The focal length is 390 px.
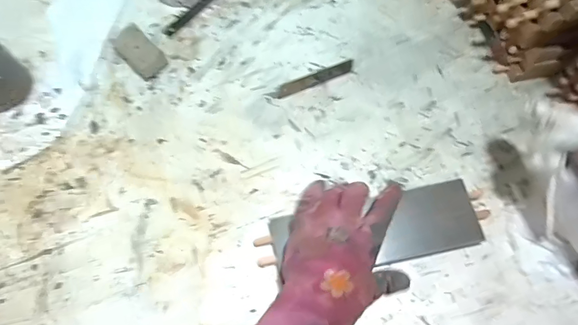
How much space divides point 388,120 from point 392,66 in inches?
2.86

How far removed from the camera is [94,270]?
15.57 inches

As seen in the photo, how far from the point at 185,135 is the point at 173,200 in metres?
0.077

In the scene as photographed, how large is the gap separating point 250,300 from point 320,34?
1.075 ft

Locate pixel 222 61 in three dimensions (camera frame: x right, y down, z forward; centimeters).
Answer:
(-8.1, -12.5, 48.1)

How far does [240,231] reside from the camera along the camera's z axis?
1.334 ft

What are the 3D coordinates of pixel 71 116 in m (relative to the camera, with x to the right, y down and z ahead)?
(-0.250, -0.053, 0.451)

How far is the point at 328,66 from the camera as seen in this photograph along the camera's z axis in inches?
18.81

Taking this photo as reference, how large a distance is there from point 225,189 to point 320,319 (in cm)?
18.2

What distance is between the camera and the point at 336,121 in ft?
1.467

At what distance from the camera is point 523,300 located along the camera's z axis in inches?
14.79

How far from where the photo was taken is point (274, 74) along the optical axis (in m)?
0.473

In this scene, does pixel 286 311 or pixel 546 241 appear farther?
pixel 546 241

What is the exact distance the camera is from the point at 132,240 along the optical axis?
15.92 inches

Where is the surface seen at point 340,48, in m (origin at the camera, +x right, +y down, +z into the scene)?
(0.064, -0.142, 0.487)

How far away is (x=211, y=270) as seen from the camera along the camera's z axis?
393 millimetres

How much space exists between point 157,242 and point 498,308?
0.341 m

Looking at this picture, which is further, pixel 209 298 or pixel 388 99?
pixel 388 99

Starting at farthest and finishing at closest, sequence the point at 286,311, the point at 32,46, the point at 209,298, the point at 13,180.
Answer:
1. the point at 32,46
2. the point at 13,180
3. the point at 209,298
4. the point at 286,311

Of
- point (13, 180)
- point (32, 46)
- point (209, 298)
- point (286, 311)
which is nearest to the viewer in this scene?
point (286, 311)

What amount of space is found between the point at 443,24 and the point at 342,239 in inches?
13.02

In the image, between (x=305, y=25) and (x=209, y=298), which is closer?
(x=209, y=298)

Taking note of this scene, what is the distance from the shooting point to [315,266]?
323 millimetres
